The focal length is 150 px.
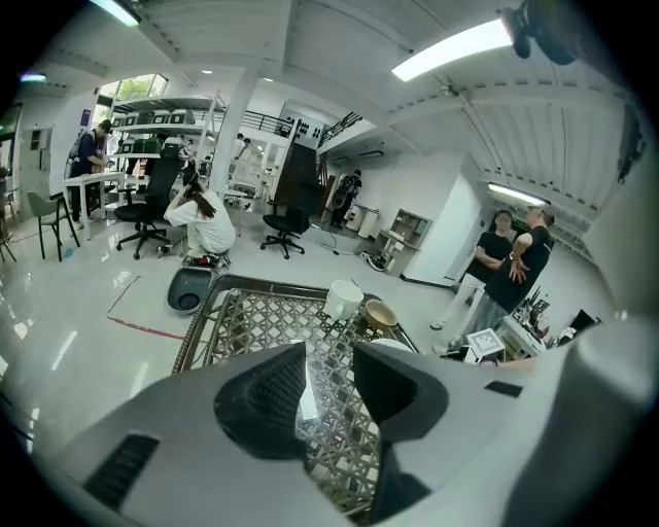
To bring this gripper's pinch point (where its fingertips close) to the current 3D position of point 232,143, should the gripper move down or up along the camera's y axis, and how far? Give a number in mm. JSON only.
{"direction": "up", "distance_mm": 1977}

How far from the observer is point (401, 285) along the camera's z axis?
9.032 feet

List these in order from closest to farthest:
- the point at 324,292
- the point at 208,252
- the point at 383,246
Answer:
1. the point at 324,292
2. the point at 208,252
3. the point at 383,246

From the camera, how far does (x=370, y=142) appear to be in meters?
3.60

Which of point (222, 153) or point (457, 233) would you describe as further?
point (457, 233)

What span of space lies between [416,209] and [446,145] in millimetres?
1435

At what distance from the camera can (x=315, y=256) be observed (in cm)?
252.4

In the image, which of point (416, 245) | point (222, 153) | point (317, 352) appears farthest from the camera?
point (416, 245)

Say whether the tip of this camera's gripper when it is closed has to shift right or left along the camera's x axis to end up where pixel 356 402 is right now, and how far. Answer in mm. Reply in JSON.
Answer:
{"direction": "right", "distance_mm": 54}

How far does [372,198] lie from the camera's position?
4294mm

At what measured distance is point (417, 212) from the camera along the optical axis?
113.53 inches

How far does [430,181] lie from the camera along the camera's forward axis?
260.0 centimetres

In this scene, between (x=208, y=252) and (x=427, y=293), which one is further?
(x=427, y=293)

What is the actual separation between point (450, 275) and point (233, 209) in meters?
5.16

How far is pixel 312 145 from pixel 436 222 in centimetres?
845.5

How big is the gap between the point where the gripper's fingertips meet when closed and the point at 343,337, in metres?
0.34

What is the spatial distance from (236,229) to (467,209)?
458.7 centimetres

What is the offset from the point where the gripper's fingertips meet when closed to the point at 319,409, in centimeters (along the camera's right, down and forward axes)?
(-2.2, 21.3, 12.1)

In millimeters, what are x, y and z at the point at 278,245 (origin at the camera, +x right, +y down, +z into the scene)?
(-776, -347, 2407)

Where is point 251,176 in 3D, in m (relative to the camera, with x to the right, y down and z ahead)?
(-1.418, -1.711, 2.520)

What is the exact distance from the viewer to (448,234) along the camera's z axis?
2.72 meters

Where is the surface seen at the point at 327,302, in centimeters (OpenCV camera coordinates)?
(0.2, 10.2, 44.8)

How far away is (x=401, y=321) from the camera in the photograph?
173.9 cm

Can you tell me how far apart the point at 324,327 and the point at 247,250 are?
1881 mm

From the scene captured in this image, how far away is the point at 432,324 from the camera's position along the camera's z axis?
5.983 ft

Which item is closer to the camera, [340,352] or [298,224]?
[340,352]

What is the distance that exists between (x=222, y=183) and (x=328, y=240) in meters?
2.21
